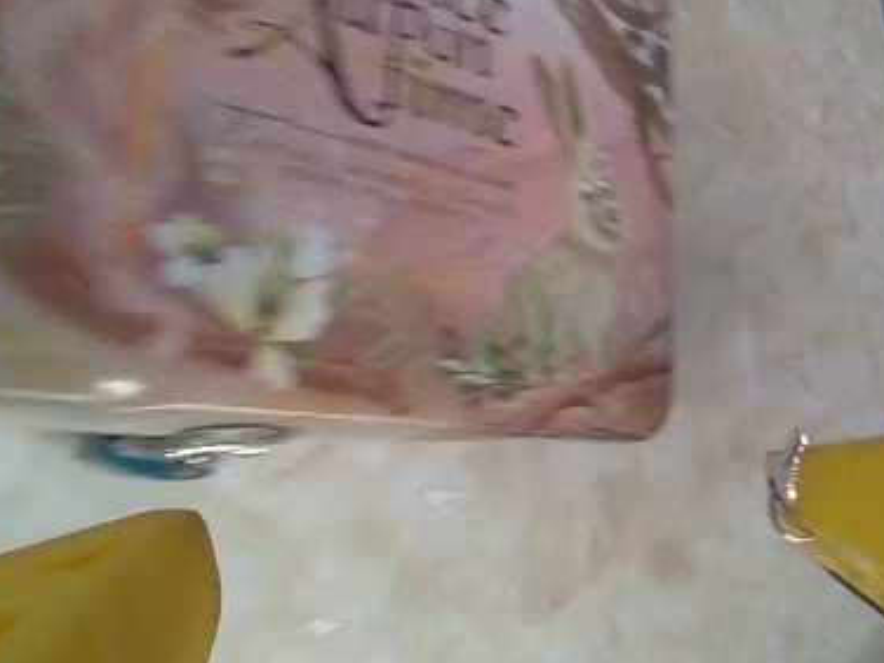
Operator: How much farther forward along the gripper's axis is the pink tin seen at [299, 55] than the fingertips? No need to be exact. Tell me briefly.
Robot: About 114 mm, forward only.
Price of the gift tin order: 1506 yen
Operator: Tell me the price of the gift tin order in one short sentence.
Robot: The gift tin order costs 1506 yen.
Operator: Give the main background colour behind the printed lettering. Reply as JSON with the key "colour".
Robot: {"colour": "pink"}
Operator: Which one, up or down in the camera frame, makes the tool point straight at the pink tin seen at [299, 55]? Tell me briefly.
Robot: Looks like up.
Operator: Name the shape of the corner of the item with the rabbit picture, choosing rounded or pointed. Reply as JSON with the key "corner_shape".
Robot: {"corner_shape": "rounded"}
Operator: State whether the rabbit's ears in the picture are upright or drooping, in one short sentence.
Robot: The rabbit's ears are upright.
